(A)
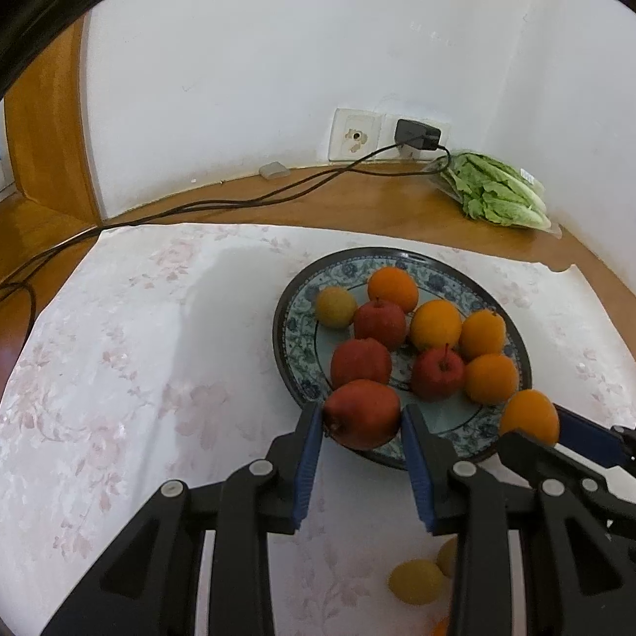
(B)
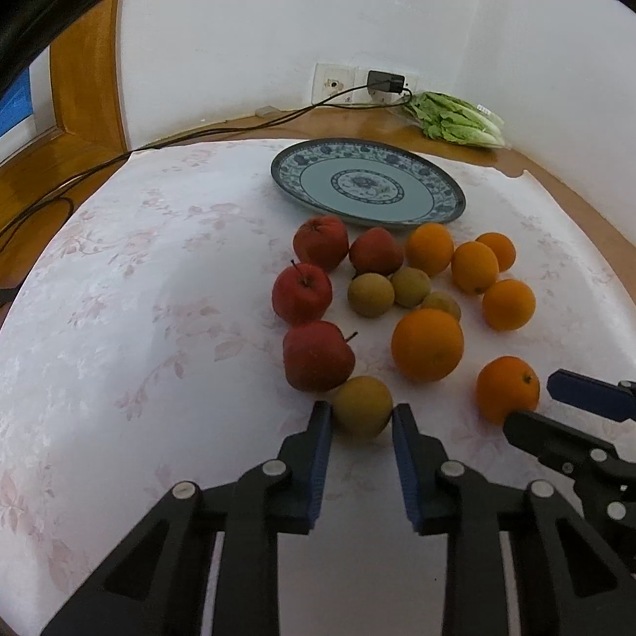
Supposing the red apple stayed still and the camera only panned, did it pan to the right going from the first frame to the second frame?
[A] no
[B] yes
[B] yes
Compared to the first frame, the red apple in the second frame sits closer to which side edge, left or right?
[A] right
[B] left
[B] left
